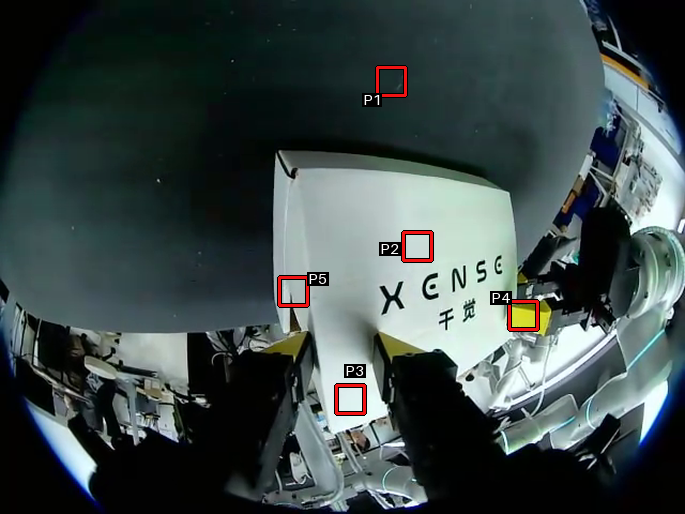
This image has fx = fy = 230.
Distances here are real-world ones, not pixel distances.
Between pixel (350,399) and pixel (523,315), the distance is 14.4 cm.
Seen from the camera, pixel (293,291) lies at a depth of 11.3 cm.
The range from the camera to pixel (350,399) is 9.9 cm.
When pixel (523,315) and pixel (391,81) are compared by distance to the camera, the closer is pixel (391,81).
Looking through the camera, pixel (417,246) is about 11.1 cm away.
